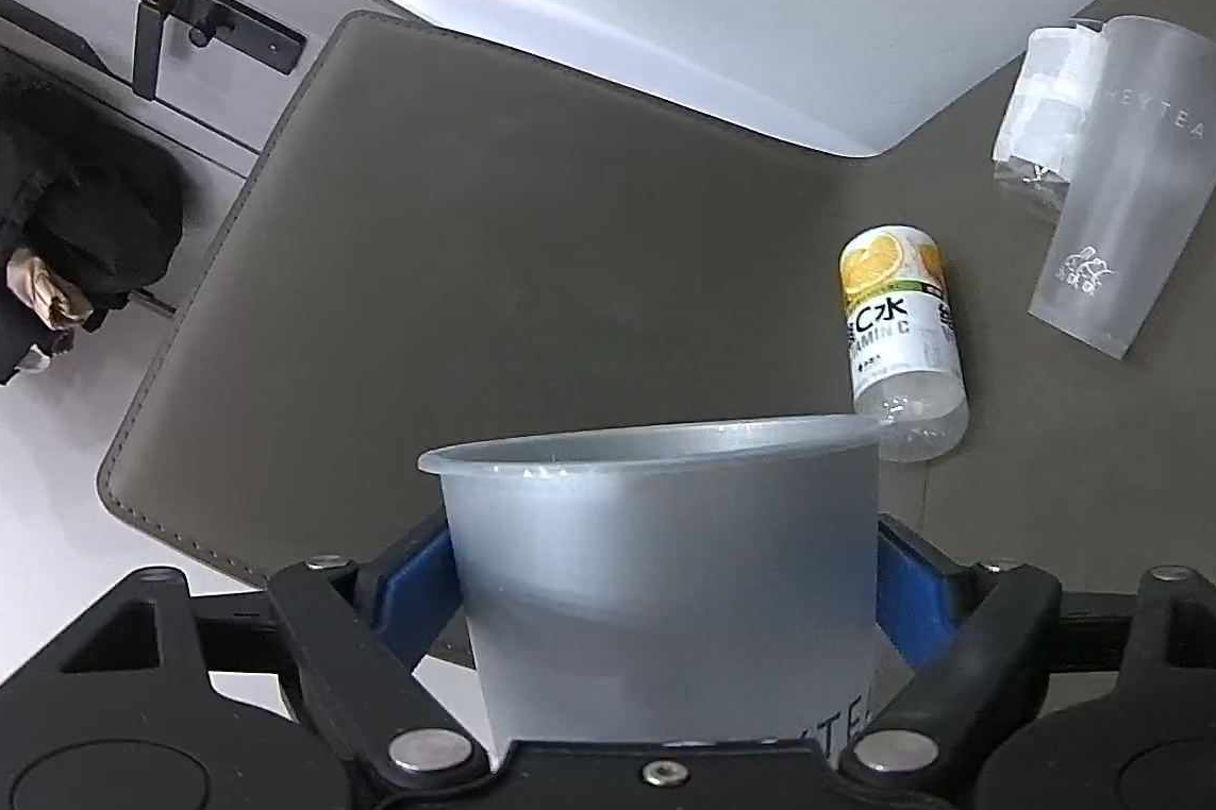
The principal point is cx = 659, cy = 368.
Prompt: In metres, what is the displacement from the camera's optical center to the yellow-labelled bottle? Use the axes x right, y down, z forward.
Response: (0.121, 0.009, 0.386)

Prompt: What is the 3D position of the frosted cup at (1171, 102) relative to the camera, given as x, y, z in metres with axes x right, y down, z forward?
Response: (0.212, -0.103, 0.271)

